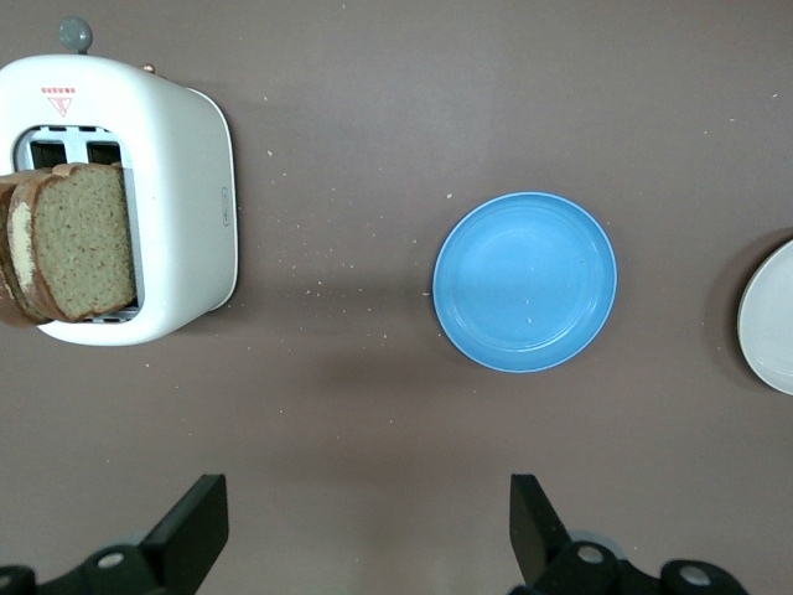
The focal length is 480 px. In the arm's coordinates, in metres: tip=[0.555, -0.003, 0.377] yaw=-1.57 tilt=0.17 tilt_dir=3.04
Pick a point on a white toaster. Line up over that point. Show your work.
White toaster: pixel (70, 108)
Going straight down, the gripper lands at: (397, 269)
Offset right in the picture: about -0.231 m
Offset up in the picture: about 0.156 m
Picture right, in the arm's axes = (cos(yaw), sin(yaw)) = (cos(-1.57), sin(-1.57)) = (0.001, -1.000)
Picture up, in the arm's axes = (-sin(yaw), cos(yaw)) = (1.000, 0.001)
Move = offset right * picture right + offset up * picture up = -0.231 * (0.001, -1.000) + 0.156 * (1.000, 0.001) = (0.156, 0.231) m
Goal = tip + move = (0.555, -0.003) + (0.156, 0.231) = (0.711, 0.228) m
Length of the move = sqrt(0.156^2 + 0.231^2) = 0.279 m
Lined up before moving (within 0.02 m)? 0.279 >= 0.02, so no
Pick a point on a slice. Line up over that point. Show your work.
Slice: pixel (67, 216)
Going straight down, the gripper lands at: (397, 269)
Offset right in the picture: about -0.216 m
Offset up in the picture: about 0.082 m
Picture right, in the arm's axes = (cos(yaw), sin(yaw)) = (cos(-1.57), sin(-1.57)) = (0.001, -1.000)
Picture up, in the arm's axes = (-sin(yaw), cos(yaw)) = (1.000, 0.001)
Move = offset right * picture right + offset up * picture up = -0.216 * (0.001, -1.000) + 0.082 * (1.000, 0.001) = (0.082, 0.216) m
Goal = tip + move = (0.555, -0.003) + (0.082, 0.216) = (0.637, 0.213) m
Length of the move = sqrt(0.082^2 + 0.216^2) = 0.231 m
Lined up before moving (within 0.02 m)? 0.231 >= 0.02, so no
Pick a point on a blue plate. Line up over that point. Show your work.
Blue plate: pixel (524, 284)
Going straight down, the gripper lands at: (397, 269)
Offset right in the picture: about 0.142 m
Offset up in the picture: about -0.018 m
Picture right, in the arm's axes = (cos(yaw), sin(yaw)) = (cos(-1.57), sin(-1.57)) = (0.001, -1.000)
Picture up, in the arm's axes = (-sin(yaw), cos(yaw)) = (1.000, 0.001)
Move = offset right * picture right + offset up * picture up = 0.142 * (0.001, -1.000) + (-0.018) * (1.000, 0.001) = (-0.018, -0.142) m
Goal = tip + move = (0.555, -0.003) + (-0.018, -0.142) = (0.537, -0.145) m
Length of the move = sqrt((-0.018)^2 + (-0.142)^2) = 0.143 m
Lined up before moving (within 0.02 m)? 0.143 >= 0.02, so no
